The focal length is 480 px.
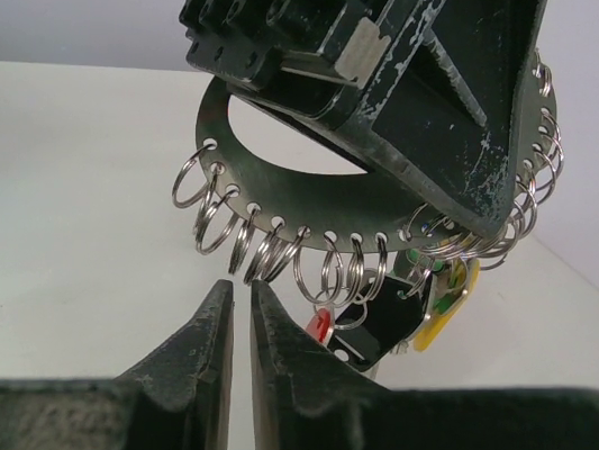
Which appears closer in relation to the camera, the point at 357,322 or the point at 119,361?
the point at 357,322

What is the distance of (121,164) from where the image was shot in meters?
0.43

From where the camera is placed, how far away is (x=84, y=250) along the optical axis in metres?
0.34

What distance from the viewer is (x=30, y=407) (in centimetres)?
3.1

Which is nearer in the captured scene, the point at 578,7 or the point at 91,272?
the point at 91,272

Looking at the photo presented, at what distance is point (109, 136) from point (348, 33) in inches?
16.69

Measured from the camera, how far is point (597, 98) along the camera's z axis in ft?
1.93

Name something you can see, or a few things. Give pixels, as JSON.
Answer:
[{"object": "keyring", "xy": [298, 241]}, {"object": "red tag", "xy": [319, 325]}]

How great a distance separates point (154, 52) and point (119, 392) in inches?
27.04

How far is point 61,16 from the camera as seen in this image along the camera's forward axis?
1.761 ft

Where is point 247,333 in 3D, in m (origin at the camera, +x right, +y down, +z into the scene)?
(-0.038, 0.078, 0.344)

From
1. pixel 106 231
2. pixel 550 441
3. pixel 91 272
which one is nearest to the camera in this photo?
pixel 550 441

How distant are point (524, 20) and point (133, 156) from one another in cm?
39.5

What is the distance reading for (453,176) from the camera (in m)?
0.12

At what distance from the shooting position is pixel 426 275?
16.0cm

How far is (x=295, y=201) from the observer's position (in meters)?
0.14

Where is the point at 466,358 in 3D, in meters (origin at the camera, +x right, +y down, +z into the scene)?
(0.139, 0.112, 0.421)

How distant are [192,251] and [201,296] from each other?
0.05 meters
